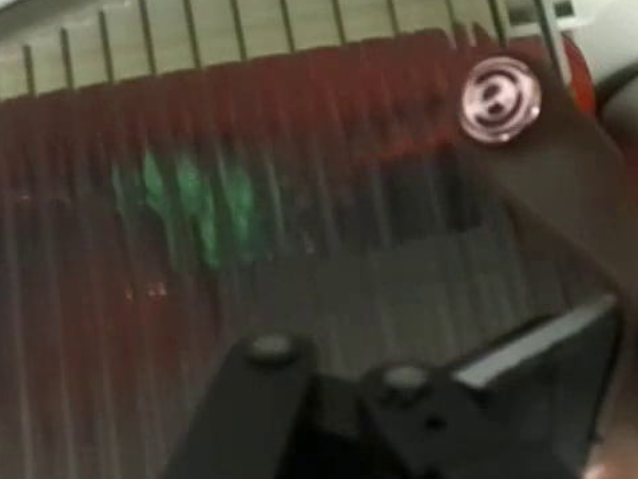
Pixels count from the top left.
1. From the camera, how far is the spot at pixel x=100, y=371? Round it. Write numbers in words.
twenty-four centimetres
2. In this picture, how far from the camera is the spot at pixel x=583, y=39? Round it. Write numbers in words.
thirty-eight centimetres
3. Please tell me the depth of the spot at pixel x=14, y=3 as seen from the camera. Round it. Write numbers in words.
twenty-seven centimetres
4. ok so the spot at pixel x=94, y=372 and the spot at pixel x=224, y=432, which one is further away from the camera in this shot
the spot at pixel x=94, y=372
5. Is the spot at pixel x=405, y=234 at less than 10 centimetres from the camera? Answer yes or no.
no
